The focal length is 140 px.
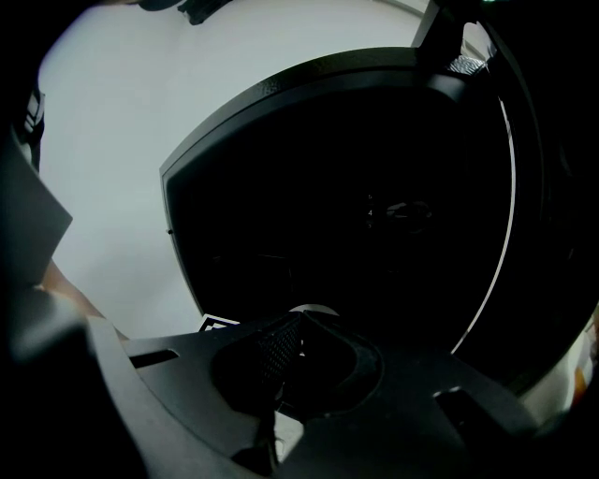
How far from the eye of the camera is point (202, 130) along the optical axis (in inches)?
4.04

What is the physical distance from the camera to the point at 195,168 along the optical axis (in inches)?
5.43

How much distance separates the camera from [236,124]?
87 millimetres

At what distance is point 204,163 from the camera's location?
129mm

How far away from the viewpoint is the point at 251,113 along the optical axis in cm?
7.9
